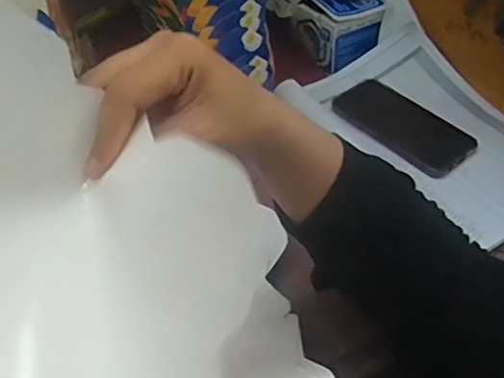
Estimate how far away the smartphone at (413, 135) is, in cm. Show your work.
Opposite edges: (343, 92), (462, 163)
Real size across the view ≈ 16.1 cm
Size in the image = √((462 − 343)² + (163 − 92)²) = 139 px
Focal length ≈ 560 px
Depth = focal length × real size ÷ size in the image = 560 × 16.1 ÷ 139 = 64.9 cm
